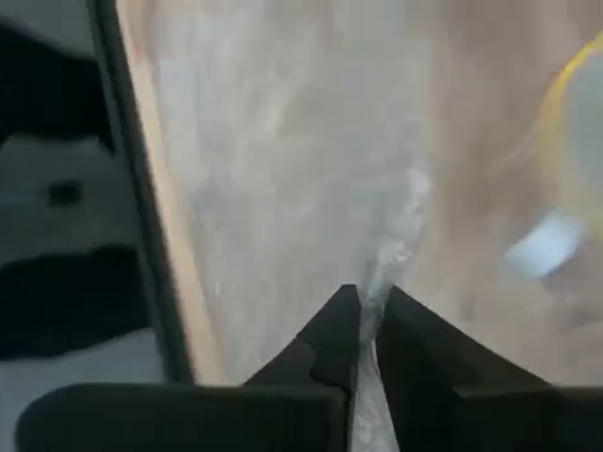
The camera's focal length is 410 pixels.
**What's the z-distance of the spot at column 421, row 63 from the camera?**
The spot at column 421, row 63 appears at a camera distance of 10.5 in.

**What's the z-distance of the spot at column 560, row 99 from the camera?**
The spot at column 560, row 99 appears at a camera distance of 10.1 in.

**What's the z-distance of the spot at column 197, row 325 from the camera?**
The spot at column 197, row 325 appears at a camera distance of 11.0 in.

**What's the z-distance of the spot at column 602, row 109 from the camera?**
The spot at column 602, row 109 appears at a camera distance of 10.1 in.

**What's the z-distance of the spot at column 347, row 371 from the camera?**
The spot at column 347, row 371 appears at a camera distance of 2.4 in.

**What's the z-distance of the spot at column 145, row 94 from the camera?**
The spot at column 145, row 94 appears at a camera distance of 11.3 in.

